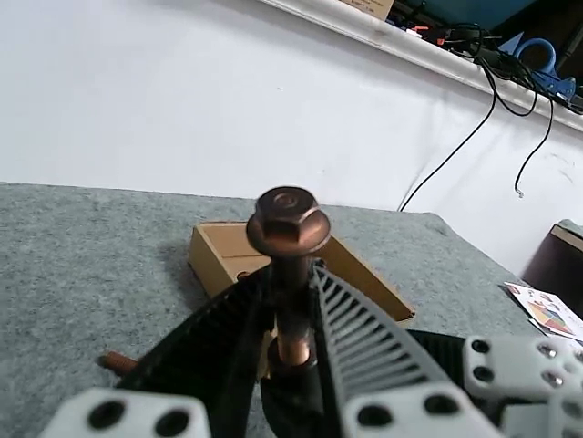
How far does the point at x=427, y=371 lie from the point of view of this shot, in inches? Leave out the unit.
3
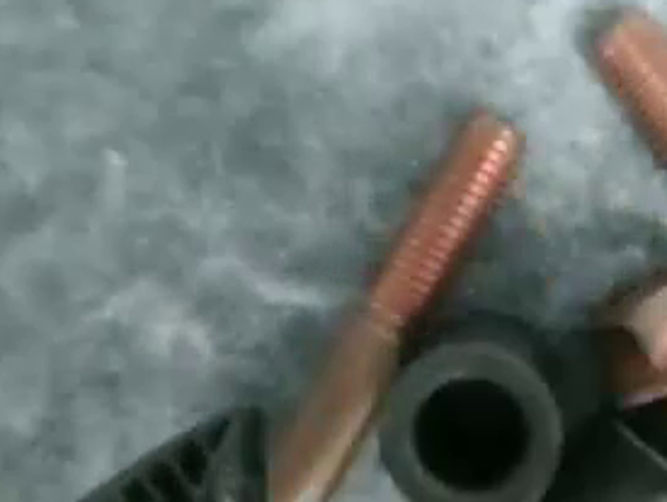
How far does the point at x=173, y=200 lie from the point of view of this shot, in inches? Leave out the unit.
6
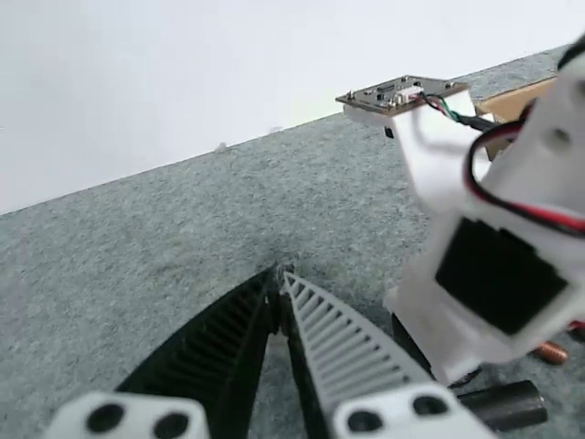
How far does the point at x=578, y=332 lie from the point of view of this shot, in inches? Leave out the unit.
8
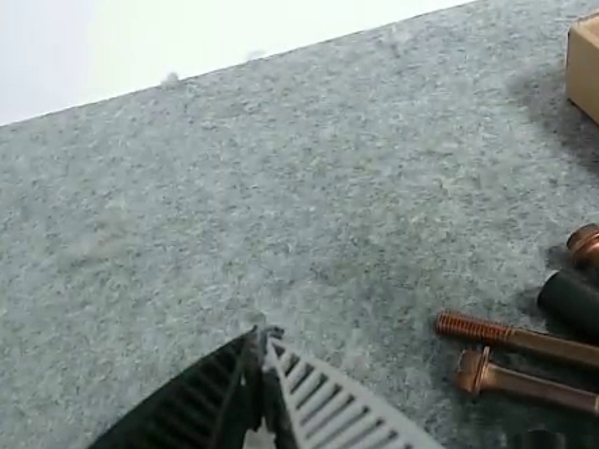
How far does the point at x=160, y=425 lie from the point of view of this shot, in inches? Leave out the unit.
4
